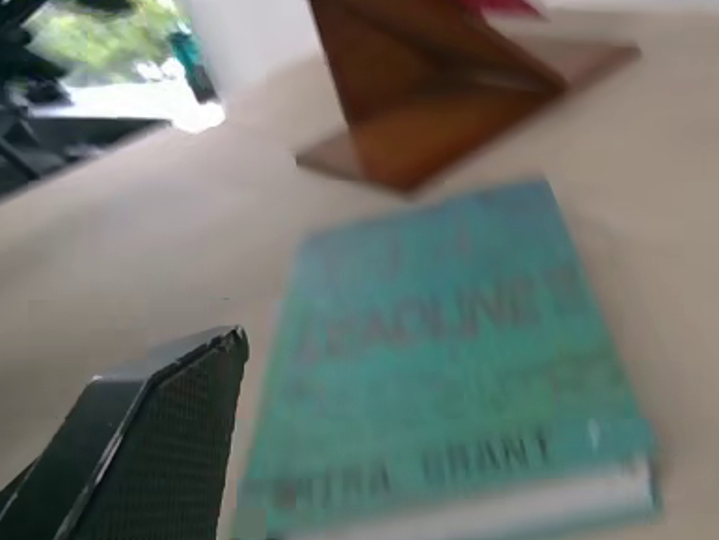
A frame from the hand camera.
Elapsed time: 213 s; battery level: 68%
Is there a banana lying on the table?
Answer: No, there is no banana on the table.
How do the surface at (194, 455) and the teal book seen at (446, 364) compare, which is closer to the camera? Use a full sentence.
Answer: Comparing how far the surface at (194, 455) and the teal book seen at (446, 364) are from the camera, the nearer is the surface at (194, 455).
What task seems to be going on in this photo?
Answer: The gripper seems to be moving in to pick up or move a book on the table.
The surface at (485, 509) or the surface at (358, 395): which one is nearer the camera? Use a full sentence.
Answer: Comparing the surface at (485, 509) with the surface at (358, 395), the nearer to the camera is the surface at (485, 509).
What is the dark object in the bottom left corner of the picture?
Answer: A gripper finger
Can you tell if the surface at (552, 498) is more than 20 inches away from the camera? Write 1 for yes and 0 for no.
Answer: 0
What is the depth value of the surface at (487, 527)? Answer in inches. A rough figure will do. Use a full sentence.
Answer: The z-distance from the camera to the surface at (487, 527) is 10 inches.
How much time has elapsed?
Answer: The elapsed time is 213 s.
